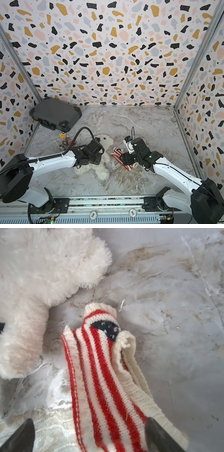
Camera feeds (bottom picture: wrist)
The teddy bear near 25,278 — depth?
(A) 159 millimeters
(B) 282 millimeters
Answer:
A
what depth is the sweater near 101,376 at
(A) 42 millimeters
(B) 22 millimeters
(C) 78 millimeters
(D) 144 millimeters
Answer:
D
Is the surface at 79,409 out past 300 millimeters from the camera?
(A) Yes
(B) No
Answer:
B
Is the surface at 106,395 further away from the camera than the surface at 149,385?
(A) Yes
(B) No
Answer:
B
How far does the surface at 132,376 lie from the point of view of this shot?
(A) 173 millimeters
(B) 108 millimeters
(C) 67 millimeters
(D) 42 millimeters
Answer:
A
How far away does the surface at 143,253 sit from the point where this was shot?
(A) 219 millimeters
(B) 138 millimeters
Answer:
A
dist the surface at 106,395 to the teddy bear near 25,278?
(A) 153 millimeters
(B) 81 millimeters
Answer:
A
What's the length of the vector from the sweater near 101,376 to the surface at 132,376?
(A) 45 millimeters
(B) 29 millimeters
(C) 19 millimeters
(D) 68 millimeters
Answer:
A
